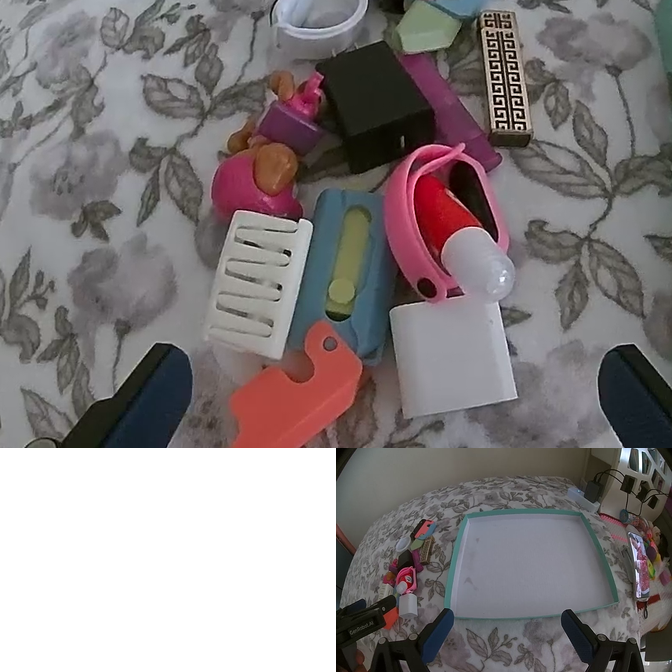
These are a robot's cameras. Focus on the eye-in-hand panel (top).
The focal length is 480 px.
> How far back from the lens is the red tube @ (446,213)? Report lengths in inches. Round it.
Depth: 7 inches.
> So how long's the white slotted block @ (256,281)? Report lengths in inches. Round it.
close to 2 inches
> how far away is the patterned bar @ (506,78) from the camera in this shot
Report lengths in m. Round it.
The camera is 0.23 metres from the patterned bar @ (506,78).
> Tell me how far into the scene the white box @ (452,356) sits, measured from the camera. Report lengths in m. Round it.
I'd say 0.17 metres.
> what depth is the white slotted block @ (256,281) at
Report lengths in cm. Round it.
Around 17 centimetres.
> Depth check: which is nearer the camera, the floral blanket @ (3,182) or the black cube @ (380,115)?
The black cube is nearer.
